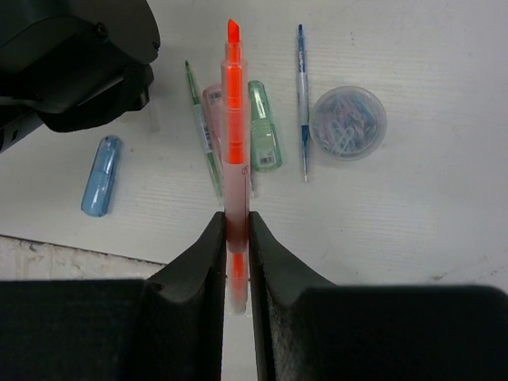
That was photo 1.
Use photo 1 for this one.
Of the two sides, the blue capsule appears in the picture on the left.
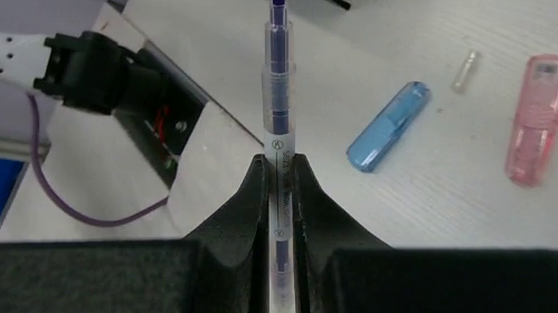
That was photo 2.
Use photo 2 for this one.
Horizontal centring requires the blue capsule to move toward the left.
